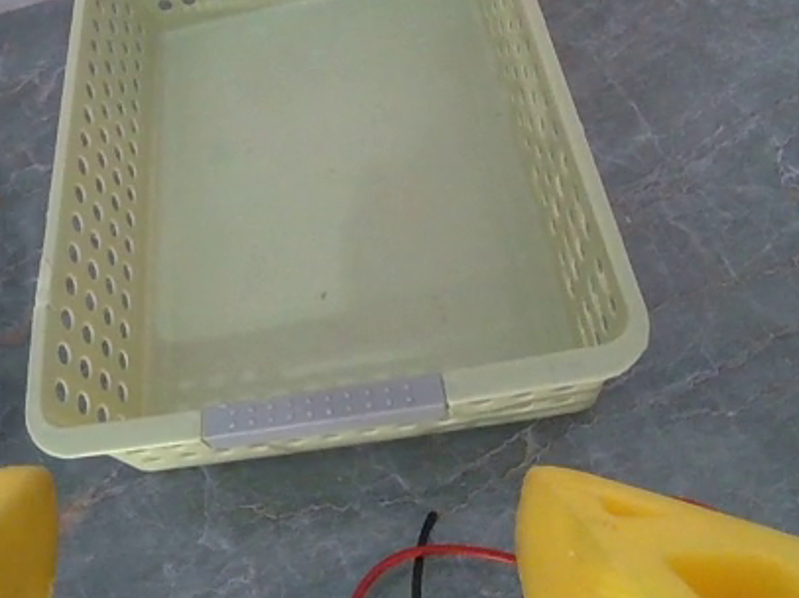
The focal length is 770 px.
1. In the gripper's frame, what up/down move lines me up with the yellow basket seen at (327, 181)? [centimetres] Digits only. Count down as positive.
8.2
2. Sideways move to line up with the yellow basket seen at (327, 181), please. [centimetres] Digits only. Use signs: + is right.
2.1
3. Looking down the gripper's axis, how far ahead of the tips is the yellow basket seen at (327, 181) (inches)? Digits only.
11.3
